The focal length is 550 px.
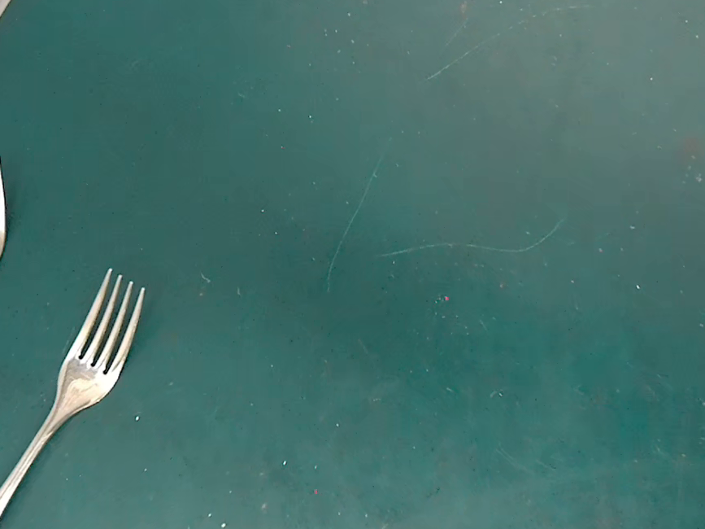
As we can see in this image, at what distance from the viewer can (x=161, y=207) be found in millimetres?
296

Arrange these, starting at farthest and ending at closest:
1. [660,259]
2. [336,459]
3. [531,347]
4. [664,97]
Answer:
1. [664,97]
2. [660,259]
3. [531,347]
4. [336,459]

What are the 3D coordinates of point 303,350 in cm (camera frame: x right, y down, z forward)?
(-2.5, 4.1, 27.8)

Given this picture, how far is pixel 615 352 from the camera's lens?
0.949ft

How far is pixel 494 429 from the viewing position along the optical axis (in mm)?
272

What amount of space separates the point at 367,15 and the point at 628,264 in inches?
8.16

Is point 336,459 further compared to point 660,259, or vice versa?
point 660,259

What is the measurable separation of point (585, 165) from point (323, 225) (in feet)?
0.519

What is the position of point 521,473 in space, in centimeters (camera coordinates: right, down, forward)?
(8.4, 9.7, 26.7)

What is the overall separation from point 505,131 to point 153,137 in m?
0.203

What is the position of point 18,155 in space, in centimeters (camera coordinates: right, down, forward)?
(-18.2, -5.5, 30.0)

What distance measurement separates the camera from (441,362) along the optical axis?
28.1 centimetres

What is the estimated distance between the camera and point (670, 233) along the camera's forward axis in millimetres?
313

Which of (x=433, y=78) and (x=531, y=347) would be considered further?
(x=433, y=78)

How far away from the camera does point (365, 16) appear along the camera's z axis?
34.4 cm

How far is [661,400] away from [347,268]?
0.176m

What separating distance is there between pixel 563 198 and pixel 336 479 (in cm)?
19.3

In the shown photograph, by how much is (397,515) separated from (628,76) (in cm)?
28.1

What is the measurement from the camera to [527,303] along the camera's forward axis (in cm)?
29.4

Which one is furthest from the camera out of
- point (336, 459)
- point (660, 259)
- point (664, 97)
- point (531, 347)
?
point (664, 97)

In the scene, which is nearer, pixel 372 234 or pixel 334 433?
pixel 334 433

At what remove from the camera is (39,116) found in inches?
12.12

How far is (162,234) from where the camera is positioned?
29.1cm
